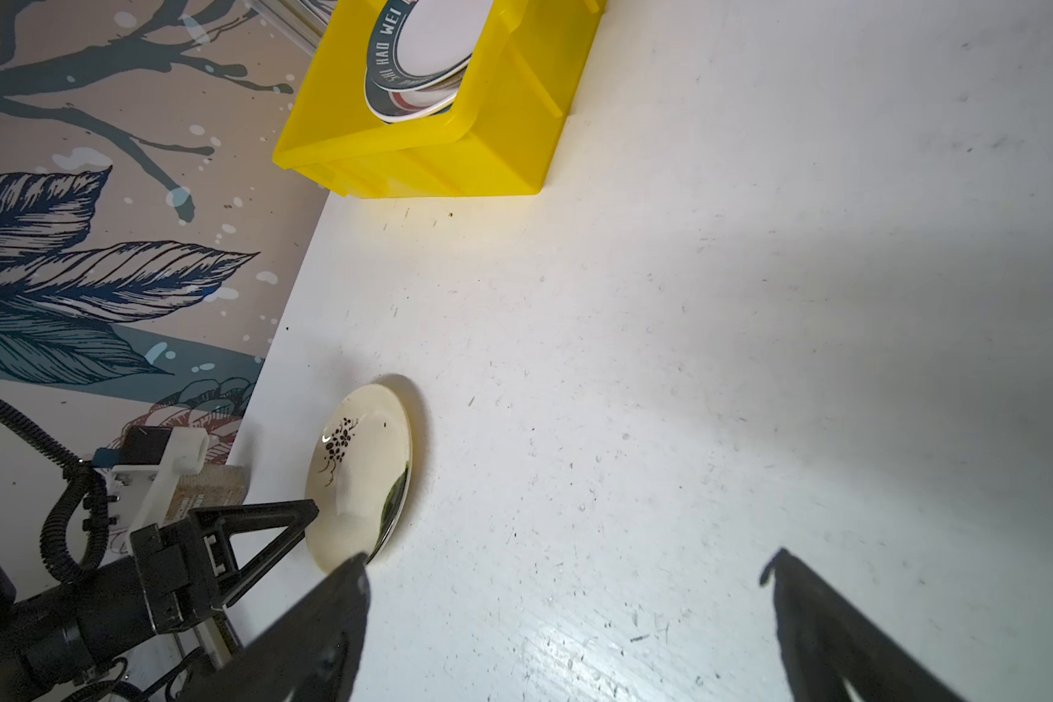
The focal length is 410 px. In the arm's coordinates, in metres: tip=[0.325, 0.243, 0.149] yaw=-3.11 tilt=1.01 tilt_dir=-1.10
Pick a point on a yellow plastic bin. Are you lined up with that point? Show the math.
Yellow plastic bin: pixel (483, 148)
Where the gripper would land, going straight down: (724, 549)
Offset right in the image ≈ -0.109 m
Offset up in the image ≈ 0.243 m
Image right, in the arm's axes = (cos(yaw), sin(yaw)) = (cos(-3.11), sin(-3.11)) = (-1.000, -0.032)
Image up, in the arm's axes = (-sin(yaw), cos(yaw)) = (0.032, -1.000)
Move = offset right * image right + offset up * image up = -0.109 * (-1.000, -0.032) + 0.243 * (0.032, -1.000) = (0.117, -0.240) m
Goal = tip + move = (0.325, 0.243) + (0.117, -0.240) = (0.442, 0.003) m
Distance to move = sqrt(0.117^2 + (-0.240)^2) = 0.267 m
Lined up (within 0.02 m)? 0.267 >= 0.02, so no
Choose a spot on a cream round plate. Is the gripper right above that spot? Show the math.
Cream round plate: pixel (363, 454)
Where the gripper would land, going straight down: (724, 549)
Offset right in the image ≈ -0.320 m
Offset up in the image ≈ 0.071 m
Image right, in the arm's axes = (cos(yaw), sin(yaw)) = (cos(-3.11), sin(-3.11)) = (-1.000, -0.032)
Image up, in the arm's axes = (-sin(yaw), cos(yaw)) = (0.032, -1.000)
Move = offset right * image right + offset up * image up = -0.320 * (-1.000, -0.032) + 0.071 * (0.032, -1.000) = (0.322, -0.061) m
Goal = tip + move = (0.325, 0.243) + (0.322, -0.061) = (0.647, 0.182) m
Distance to move = sqrt(0.322^2 + (-0.061)^2) = 0.328 m
Lined up (within 0.02 m)? 0.328 >= 0.02, so no
